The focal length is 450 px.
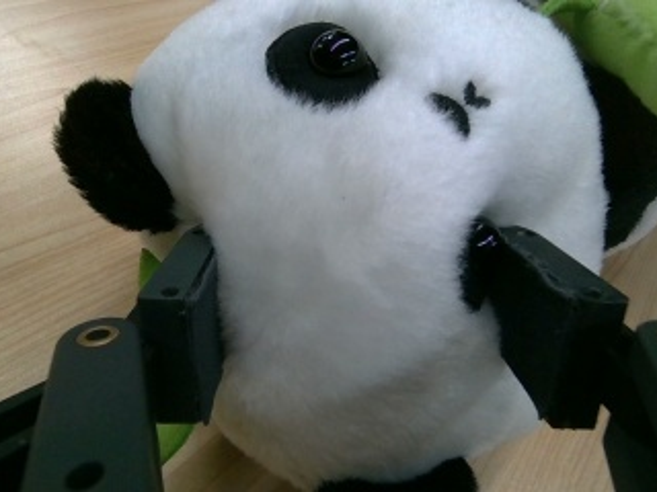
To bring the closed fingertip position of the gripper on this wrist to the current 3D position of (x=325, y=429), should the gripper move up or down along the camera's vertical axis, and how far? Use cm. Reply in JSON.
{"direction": "down", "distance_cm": 3.2}

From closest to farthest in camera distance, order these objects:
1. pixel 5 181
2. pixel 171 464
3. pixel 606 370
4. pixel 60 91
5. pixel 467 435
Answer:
pixel 606 370, pixel 467 435, pixel 171 464, pixel 5 181, pixel 60 91

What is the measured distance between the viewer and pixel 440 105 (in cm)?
8.4

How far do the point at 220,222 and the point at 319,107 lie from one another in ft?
0.092

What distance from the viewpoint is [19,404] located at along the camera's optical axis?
0.063 meters

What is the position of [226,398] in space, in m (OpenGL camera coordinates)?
(-0.021, -0.031, -0.090)

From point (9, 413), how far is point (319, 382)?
1.89 inches

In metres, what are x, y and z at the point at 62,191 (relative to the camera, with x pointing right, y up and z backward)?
(-0.103, 0.021, -0.169)

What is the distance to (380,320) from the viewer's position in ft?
0.247

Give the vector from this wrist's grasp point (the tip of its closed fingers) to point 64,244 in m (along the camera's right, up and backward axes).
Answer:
(-0.101, 0.002, -0.044)

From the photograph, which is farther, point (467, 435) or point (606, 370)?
point (467, 435)

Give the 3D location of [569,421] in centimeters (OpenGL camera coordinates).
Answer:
(3.8, -2.8, -7.2)

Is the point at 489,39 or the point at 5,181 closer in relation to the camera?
the point at 489,39

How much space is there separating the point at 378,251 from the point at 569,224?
0.045 metres

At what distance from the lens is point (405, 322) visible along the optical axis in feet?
0.247

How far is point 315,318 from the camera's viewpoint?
78 millimetres

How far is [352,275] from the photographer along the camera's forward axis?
0.074 m

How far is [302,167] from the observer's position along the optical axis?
0.074m

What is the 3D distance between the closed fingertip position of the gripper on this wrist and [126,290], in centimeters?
8.7

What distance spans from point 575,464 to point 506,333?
0.386ft

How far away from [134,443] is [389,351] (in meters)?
0.043

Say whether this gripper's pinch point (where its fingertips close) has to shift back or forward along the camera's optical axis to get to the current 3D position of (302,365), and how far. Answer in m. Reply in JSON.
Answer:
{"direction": "back", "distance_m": 0.031}

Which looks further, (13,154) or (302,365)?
(13,154)

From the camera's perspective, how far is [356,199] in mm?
72

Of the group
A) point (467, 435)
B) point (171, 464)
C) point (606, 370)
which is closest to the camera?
point (606, 370)

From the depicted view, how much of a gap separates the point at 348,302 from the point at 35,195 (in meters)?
0.147

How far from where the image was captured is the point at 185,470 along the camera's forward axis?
0.127 m
